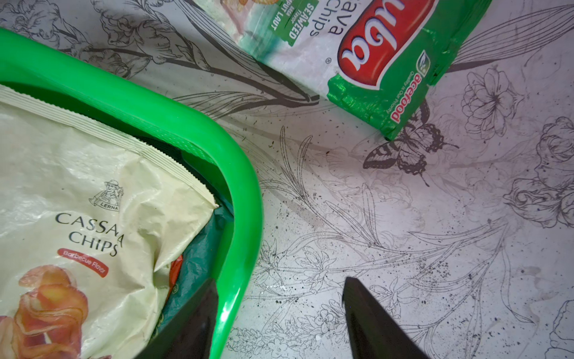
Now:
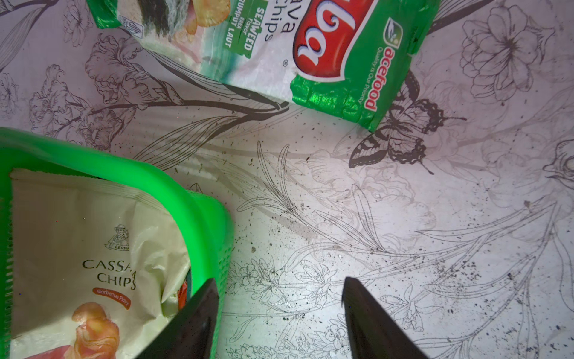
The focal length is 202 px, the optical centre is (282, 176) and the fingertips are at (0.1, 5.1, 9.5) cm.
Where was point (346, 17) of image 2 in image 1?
[390, 38]
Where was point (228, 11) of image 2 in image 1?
out of view
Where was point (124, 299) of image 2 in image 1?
[98, 265]
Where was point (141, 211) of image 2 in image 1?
[144, 169]
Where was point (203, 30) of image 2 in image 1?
[253, 4]
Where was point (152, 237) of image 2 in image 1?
[150, 200]
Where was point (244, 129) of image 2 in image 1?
[271, 112]
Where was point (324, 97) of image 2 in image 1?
[357, 100]
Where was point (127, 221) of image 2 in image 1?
[122, 177]
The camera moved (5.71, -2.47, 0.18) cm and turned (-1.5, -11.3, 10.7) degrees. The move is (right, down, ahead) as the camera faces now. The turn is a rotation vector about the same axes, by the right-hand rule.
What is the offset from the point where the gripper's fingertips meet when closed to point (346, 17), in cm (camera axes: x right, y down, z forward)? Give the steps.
In image 1: (390, 38)
Lens distortion: small
With the camera's turn undone = (390, 38) rotated by (1.5, 11.3, -10.7) degrees = (417, -13)
Parallax in x = 417 - 346 = 71 px
Pixels from centre = 417 - 282 = 135 px
Depth = (focal length × move right - pixels from centre × move ahead) / parallax = (202 × 5.71 - 135 × 0.18) / 71 = (1153.42 - 24.3) / 71 = 1129.12 / 71 = 15.9 cm
Right of the camera ≈ 5.1 cm
Down from the camera ≈ -11.6 cm
Offset = (right, down, depth) - fingertips = (5.1, -11.6, 15.9) - (0.1, 5.1, 9.5) = (5.0, -16.7, 6.4) cm
Is that point where the fingertips would close? no
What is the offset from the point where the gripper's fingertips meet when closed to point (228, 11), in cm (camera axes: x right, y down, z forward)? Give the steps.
In image 1: out of view, so can't triangulate
Depth by eye ≈ 19.3 cm
Right of the camera ≈ -5.1 cm
Down from the camera ≈ -14.6 cm
Offset = (right, down, depth) - fingertips = (-5.1, -14.6, 19.3) - (0.1, 5.1, 9.5) = (-5.2, -19.7, 9.8) cm
Is that point where the fingertips would close? no
